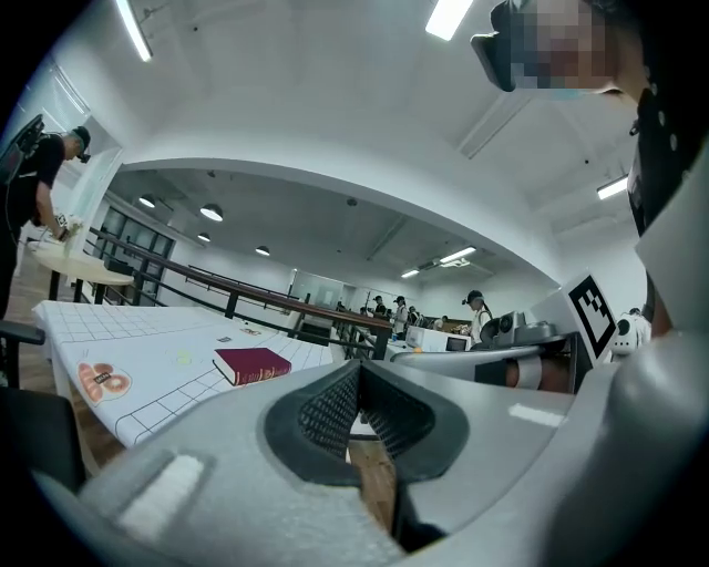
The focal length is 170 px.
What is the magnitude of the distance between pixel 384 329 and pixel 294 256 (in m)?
4.375

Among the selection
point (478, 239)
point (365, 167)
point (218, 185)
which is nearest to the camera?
point (365, 167)

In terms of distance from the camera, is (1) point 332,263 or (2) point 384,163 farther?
(1) point 332,263

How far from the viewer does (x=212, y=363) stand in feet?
1.285

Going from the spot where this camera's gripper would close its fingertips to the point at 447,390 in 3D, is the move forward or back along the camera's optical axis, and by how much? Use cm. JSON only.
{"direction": "back", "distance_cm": 4.9}

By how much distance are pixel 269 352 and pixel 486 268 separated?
16.727 feet

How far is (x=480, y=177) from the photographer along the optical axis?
176.3 centimetres

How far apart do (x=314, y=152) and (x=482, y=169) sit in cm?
226.1

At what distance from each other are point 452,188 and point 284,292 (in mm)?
4964

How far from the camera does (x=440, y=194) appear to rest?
1.558 m

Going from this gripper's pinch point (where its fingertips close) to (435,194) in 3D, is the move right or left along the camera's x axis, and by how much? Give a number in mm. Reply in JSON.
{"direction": "right", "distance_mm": 824}

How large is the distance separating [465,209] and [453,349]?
1556 mm

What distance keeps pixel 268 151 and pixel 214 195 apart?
4029mm

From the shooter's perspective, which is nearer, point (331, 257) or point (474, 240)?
point (474, 240)

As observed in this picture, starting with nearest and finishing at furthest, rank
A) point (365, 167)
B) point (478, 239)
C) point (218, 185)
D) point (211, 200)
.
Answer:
point (365, 167) → point (478, 239) → point (218, 185) → point (211, 200)

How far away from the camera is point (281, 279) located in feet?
16.534

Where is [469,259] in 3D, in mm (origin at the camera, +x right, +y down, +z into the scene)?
(2900, -526, 3818)

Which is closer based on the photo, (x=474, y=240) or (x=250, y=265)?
(x=474, y=240)

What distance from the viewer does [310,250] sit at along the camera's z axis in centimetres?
502.8

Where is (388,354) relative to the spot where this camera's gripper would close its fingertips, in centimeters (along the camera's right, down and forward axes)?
(29.6, 66.4, 139.4)

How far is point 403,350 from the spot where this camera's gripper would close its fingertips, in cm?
161.6

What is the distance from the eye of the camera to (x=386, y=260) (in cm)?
540.7

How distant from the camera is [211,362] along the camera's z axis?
0.394 metres

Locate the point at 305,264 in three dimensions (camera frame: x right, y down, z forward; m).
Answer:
(-1.562, -0.490, 4.964)

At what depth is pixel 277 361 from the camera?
1.666 ft

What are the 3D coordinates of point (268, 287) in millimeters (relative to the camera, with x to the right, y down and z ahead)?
(-2772, 231, 4927)

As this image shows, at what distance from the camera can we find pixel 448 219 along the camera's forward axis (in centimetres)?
150.8
